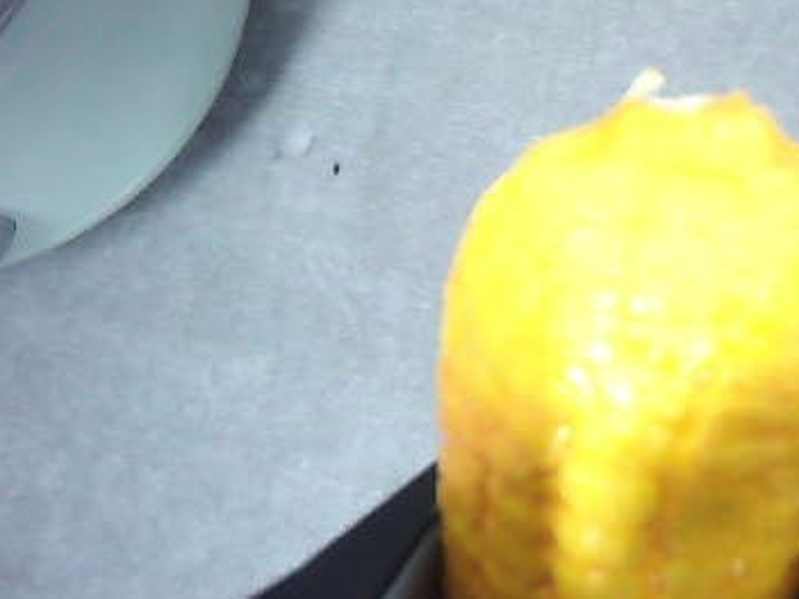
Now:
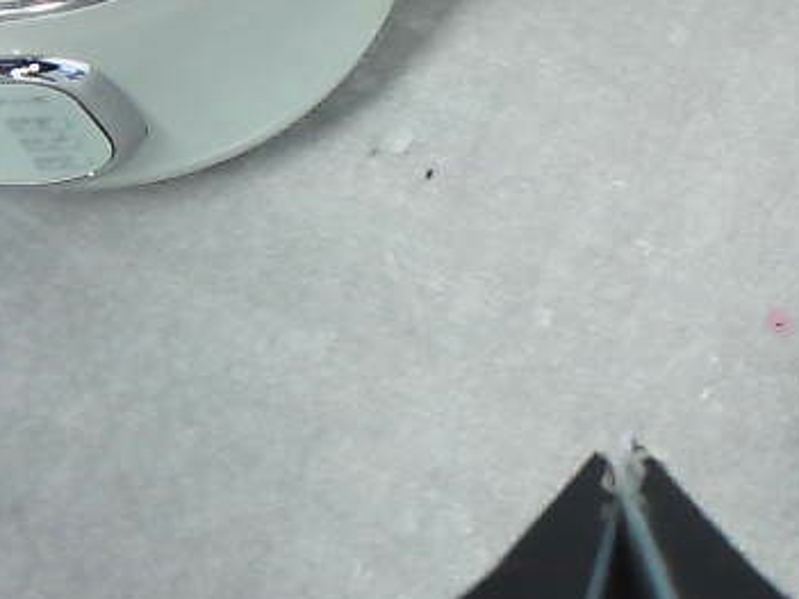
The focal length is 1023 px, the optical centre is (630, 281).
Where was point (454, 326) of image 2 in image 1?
[389, 326]
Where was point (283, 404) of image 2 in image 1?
[239, 433]
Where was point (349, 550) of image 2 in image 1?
hidden
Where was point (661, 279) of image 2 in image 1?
hidden
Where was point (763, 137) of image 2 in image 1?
[686, 51]
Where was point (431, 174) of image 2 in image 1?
[338, 168]
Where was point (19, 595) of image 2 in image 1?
out of view
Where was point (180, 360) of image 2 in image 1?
[136, 407]
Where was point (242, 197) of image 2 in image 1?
[158, 231]
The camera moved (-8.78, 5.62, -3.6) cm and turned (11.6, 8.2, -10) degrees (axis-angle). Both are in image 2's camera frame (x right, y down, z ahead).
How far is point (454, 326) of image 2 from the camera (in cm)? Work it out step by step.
Same point in image 1: (389, 326)
Lens distortion: small
Corrected for the turn = (389, 326) rotated by (-11.6, -8.2, 10) degrees = (196, 485)
Shift in x = 196 − 454 = -258 px
Pixels from centre = 196 − 630 = -434 px
Depth = (focal length × move right − pixels from centre × move ahead) ÷ shift = (1023 × (-8.78) − (-434) × (-3.6)) ÷ (-258) = (-8981.94 − 1562.4) ÷ (-258) = -10544.34 ÷ (-258) = 40.9 cm
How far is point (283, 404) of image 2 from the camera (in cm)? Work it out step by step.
Same point in image 1: (239, 433)
Lens distortion: small
Corrected for the turn = (239, 433) rotated by (-11.6, -8.2, 10) degrees = (-7, 579)
Shift in x = -7 − 283 = -290 px
Pixels from centre = -7 − 630 = -637 px
Depth = (focal length × move right − pixels from centre × move ahead) ÷ shift = (1023 × (-8.78) − (-637) × (-3.6)) ÷ (-290) = (-8981.94 − 2293.2) ÷ (-290) = -11275.14 ÷ (-290) = 38.9 cm
